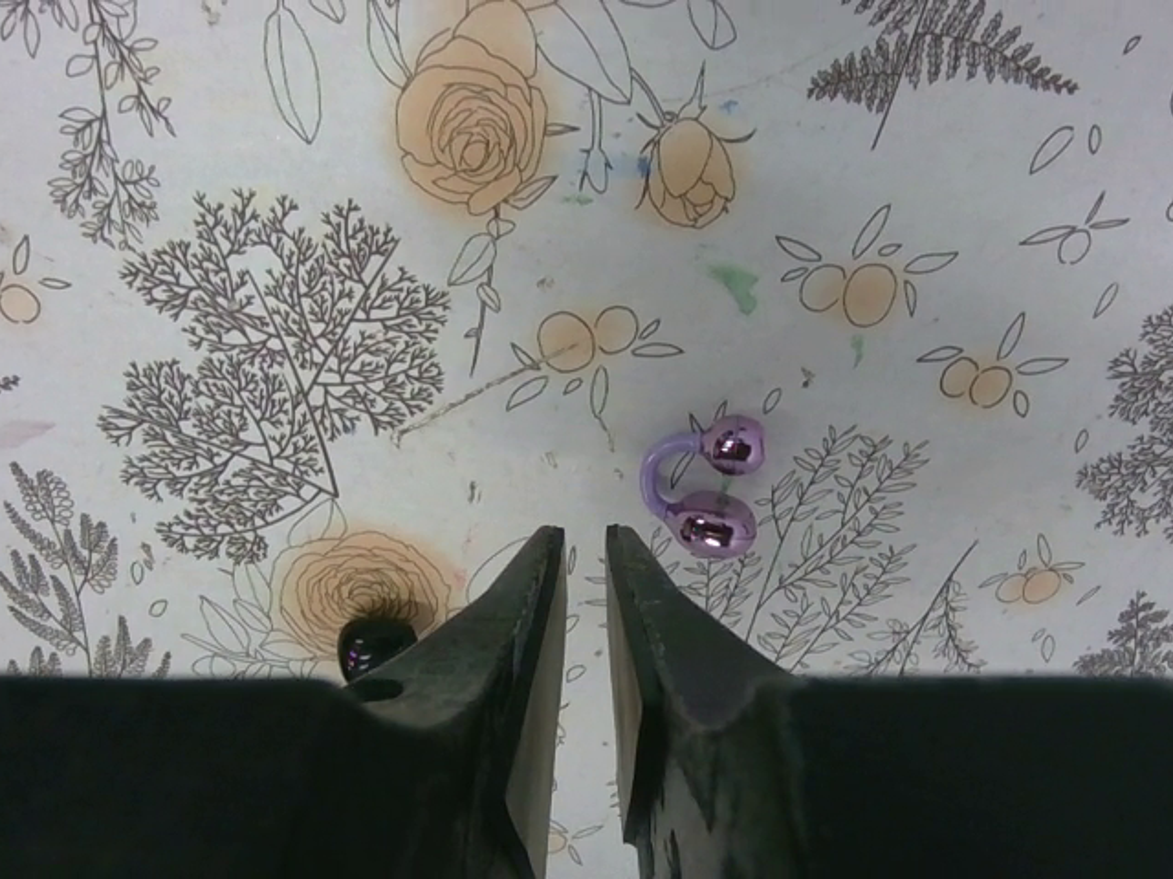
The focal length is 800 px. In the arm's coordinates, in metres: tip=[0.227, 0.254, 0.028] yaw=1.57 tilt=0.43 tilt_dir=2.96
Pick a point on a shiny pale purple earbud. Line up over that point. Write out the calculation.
Shiny pale purple earbud: at (708, 520)
Where the gripper would land: (576, 480)
Gap right in the picture ≈ 0.027 m
Gap up in the picture ≈ -0.004 m
Picture right, in the arm's axes = (cos(yaw), sin(yaw)) = (cos(1.57), sin(1.57)) = (0.001, 1.000)
Picture up, in the arm's axes = (-sin(yaw), cos(yaw)) = (-1.000, 0.001)
Move = gap right * picture right + gap up * picture up = 0.027 * (0.001, 1.000) + (-0.004) * (-1.000, 0.001) = (0.004, 0.027) m
Goal = tip + move = (0.227, 0.254) + (0.004, 0.027) = (0.231, 0.281) m
Distance to move = sqrt(0.004^2 + 0.027^2) = 0.027 m
Lined up already (within 0.02 m)? 0.027 >= 0.02, so no
